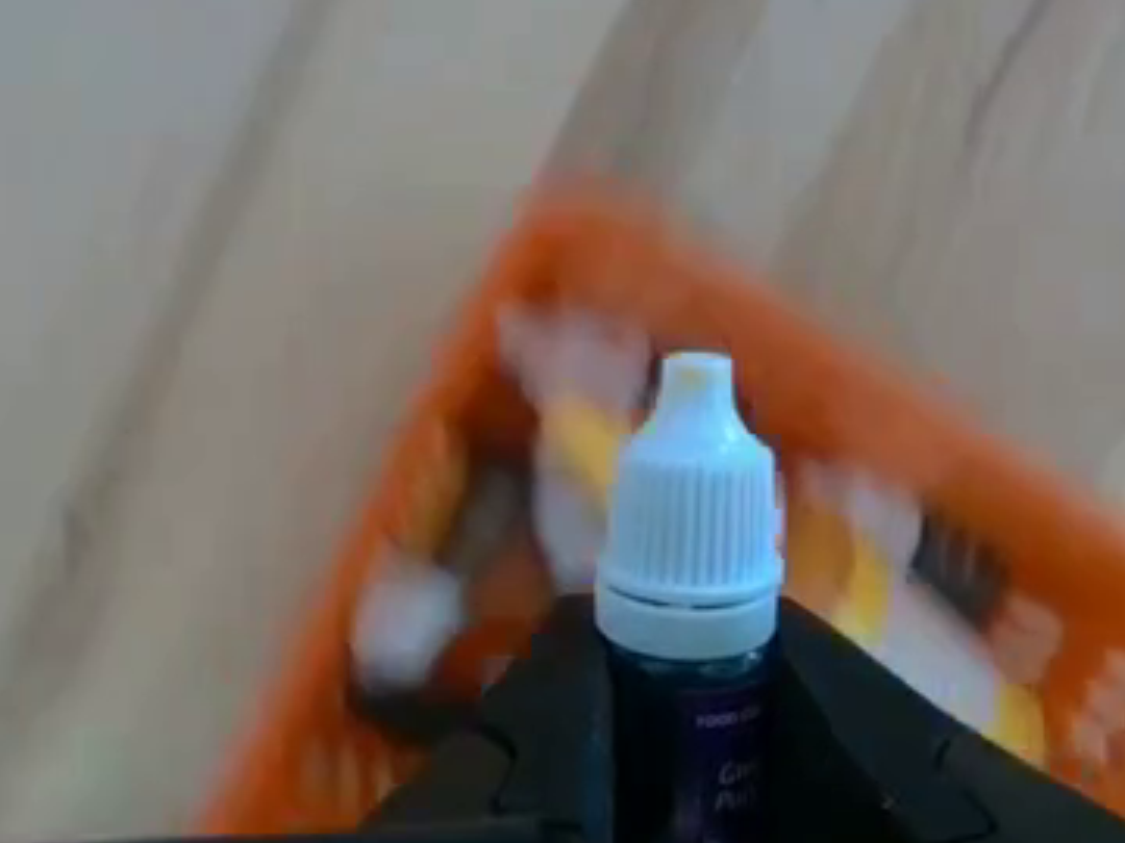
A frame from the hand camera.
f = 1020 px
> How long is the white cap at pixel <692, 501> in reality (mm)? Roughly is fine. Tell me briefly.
Best guess, 26 millimetres.
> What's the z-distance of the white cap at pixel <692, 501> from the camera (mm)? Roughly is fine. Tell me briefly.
Estimated at 85 millimetres.
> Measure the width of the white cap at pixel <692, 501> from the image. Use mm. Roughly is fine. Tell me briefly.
roughly 15 millimetres
